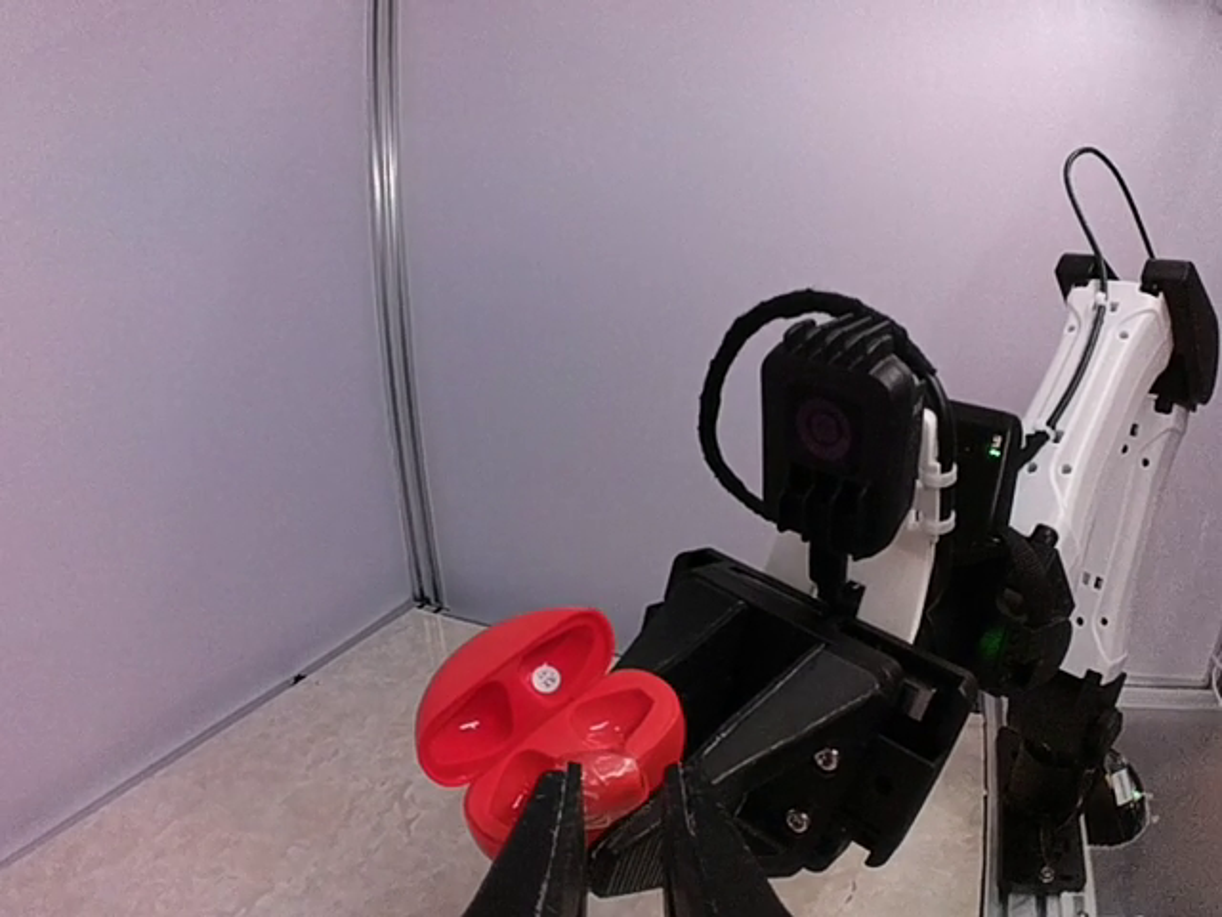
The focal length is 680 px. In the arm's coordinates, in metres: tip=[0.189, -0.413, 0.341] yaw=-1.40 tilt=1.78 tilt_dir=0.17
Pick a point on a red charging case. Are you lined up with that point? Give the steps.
Red charging case: pixel (524, 702)
Going straight down, the gripper lands: below the image
Gap right in the image ~ -0.018 m
Gap up in the image ~ 0.030 m
Image right, in the arm's axes = (cos(yaw), sin(yaw)) = (cos(-1.40), sin(-1.40)) = (0.170, -0.985)
Image up, in the arm's axes = (-sin(yaw), cos(yaw)) = (0.985, 0.170)
Move = gap right * image right + gap up * image up = -0.018 * (0.170, -0.985) + 0.030 * (0.985, 0.170) = (0.026, 0.023) m
Goal = tip + move = (0.189, -0.413) + (0.026, 0.023) = (0.215, -0.390) m
Distance to move = sqrt(0.026**2 + 0.023**2) = 0.035 m
Lined up (within 0.02 m)? 0.035 >= 0.02, so no
